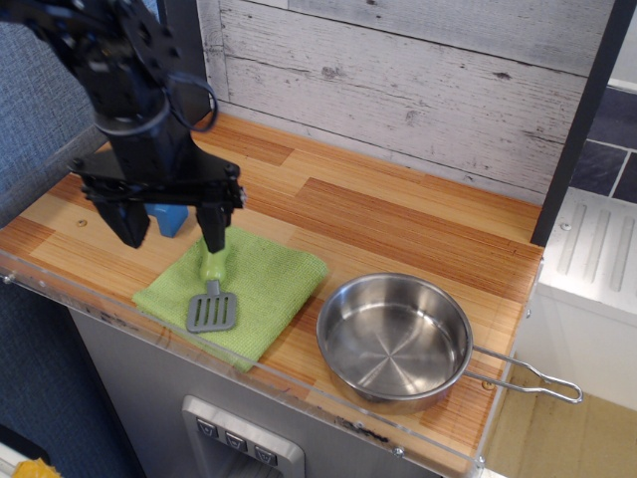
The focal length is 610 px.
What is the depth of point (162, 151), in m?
0.332
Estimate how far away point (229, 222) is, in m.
0.402
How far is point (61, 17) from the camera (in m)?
0.227
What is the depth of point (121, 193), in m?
0.370
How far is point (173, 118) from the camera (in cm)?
34.5
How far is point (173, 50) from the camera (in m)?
0.319
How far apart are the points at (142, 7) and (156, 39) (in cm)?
2.0
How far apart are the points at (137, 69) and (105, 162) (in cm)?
8.4
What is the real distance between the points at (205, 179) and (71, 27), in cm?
11.8
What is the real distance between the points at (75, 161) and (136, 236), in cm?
6.4
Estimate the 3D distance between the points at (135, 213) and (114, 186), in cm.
2.9
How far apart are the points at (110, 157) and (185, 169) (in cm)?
4.9
